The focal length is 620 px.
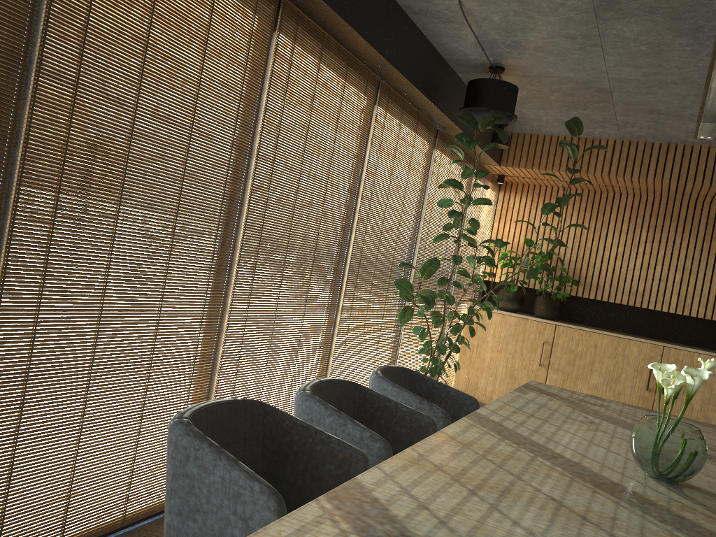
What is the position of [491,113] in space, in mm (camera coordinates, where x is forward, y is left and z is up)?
(5330, -1151, 1331)

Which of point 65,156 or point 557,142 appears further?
point 557,142

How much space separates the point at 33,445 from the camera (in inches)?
104

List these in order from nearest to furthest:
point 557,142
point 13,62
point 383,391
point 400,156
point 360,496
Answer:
point 360,496 < point 13,62 < point 383,391 < point 400,156 < point 557,142

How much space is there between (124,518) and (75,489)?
43 cm

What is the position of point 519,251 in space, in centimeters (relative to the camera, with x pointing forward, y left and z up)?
(867, -226, 24)

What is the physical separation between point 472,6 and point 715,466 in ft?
10.6

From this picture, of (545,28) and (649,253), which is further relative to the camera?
(649,253)

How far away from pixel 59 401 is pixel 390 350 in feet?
12.4

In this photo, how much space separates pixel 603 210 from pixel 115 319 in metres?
6.96

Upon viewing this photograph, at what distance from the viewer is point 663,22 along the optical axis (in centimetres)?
407

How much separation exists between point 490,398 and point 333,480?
5882 millimetres

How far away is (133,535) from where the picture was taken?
10.6 ft

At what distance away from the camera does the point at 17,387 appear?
2.54m

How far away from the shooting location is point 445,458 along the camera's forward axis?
2356 mm

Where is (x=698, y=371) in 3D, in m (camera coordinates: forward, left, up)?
(2.60, -1.43, -0.43)

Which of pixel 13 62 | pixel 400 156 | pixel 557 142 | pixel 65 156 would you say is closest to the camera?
pixel 13 62

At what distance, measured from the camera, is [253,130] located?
12.1 ft

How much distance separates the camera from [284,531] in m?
1.52

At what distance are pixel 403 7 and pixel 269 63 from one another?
139 cm

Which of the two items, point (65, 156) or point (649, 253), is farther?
point (649, 253)

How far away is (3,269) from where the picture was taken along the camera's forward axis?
240 centimetres

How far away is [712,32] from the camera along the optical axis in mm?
4087
